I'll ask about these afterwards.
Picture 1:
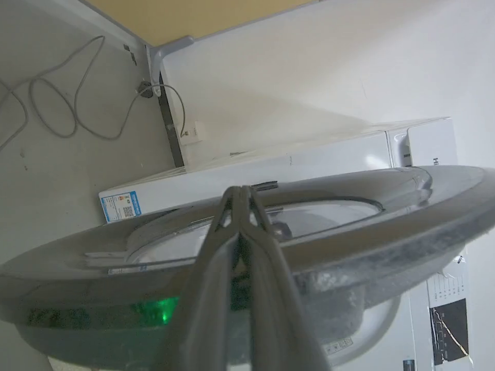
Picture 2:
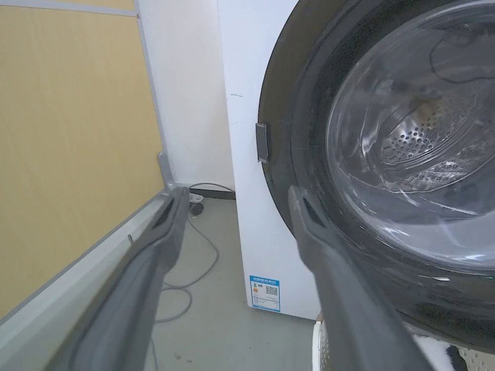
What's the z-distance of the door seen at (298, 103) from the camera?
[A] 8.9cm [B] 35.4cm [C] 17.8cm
B
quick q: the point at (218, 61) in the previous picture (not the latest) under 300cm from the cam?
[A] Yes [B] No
A
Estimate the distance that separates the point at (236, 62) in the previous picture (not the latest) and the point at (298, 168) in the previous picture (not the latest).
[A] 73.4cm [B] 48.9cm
A
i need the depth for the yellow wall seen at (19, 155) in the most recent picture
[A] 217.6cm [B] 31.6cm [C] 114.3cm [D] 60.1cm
D
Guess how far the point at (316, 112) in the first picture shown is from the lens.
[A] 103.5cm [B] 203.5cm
A
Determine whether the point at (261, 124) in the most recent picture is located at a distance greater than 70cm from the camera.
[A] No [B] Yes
A
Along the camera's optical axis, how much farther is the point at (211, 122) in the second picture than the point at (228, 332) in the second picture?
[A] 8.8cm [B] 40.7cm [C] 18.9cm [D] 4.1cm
B
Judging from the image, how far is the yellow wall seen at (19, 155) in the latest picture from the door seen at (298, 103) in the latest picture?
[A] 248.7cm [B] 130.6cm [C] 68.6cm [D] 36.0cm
C
